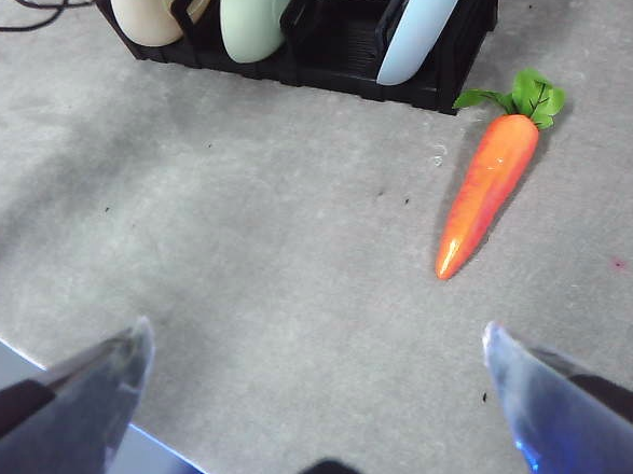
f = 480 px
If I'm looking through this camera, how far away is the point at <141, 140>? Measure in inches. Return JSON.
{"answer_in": 20.7}
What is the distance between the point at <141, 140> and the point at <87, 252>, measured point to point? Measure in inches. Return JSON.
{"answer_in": 5.3}
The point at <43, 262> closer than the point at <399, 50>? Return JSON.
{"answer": false}
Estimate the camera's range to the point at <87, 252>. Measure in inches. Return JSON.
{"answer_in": 18.5}
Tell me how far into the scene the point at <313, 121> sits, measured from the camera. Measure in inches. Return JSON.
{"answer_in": 18.7}
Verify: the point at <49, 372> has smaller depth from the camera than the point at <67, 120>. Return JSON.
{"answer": true}
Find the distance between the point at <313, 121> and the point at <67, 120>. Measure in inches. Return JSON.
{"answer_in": 12.0}
